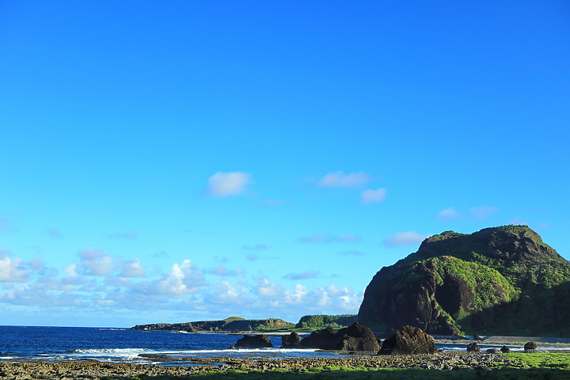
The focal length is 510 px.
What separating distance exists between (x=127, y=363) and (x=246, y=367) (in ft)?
52.7

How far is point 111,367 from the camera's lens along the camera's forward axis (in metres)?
56.3

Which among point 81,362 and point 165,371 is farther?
point 81,362

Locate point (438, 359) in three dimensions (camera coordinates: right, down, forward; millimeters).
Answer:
(21756, 23881, 72375)

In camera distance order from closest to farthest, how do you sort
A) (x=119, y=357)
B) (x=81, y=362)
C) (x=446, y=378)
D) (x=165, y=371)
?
(x=446, y=378), (x=165, y=371), (x=81, y=362), (x=119, y=357)

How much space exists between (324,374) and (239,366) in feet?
48.9

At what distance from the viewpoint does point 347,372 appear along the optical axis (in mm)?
50906

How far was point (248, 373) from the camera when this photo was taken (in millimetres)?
50938

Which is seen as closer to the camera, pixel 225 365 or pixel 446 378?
pixel 446 378

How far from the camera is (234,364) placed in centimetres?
6216

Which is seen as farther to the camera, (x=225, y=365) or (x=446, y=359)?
(x=446, y=359)

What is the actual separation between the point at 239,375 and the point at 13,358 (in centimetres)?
4038

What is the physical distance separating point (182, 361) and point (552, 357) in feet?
168

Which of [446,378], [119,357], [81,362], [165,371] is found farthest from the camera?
[119,357]

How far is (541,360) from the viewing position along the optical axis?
64.1m

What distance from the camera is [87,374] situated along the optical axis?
4809 centimetres

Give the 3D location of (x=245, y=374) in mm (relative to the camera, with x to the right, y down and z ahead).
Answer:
(-3824, 17683, 49000)

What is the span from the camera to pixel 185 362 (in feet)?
217

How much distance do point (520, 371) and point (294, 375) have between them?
21558 millimetres

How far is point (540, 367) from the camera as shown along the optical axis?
5322 centimetres

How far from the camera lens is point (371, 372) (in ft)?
168

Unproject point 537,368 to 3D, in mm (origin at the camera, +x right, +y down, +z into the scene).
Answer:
(25630, 18090, 51906)

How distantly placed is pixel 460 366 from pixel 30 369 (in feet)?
149
